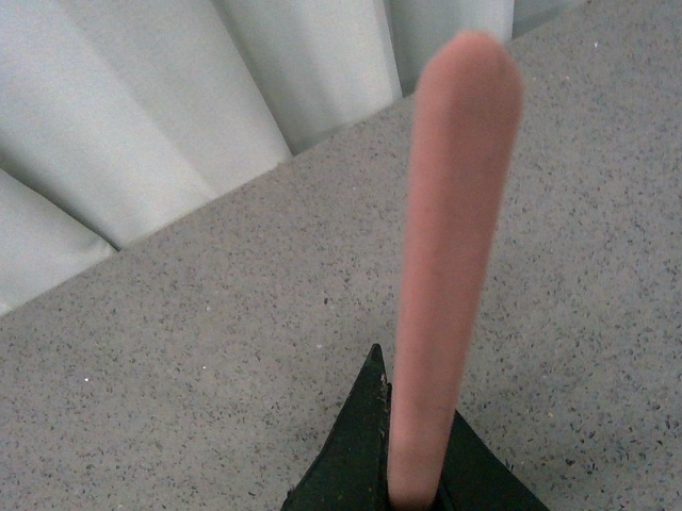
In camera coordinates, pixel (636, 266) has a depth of 232 millimetres.
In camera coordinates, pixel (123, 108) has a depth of 266 millimetres.
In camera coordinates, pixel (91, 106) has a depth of 263 millimetres.
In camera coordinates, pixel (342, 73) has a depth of 334 millimetres.
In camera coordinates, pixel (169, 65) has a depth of 255 millimetres.
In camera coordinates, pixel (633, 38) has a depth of 312 millimetres.
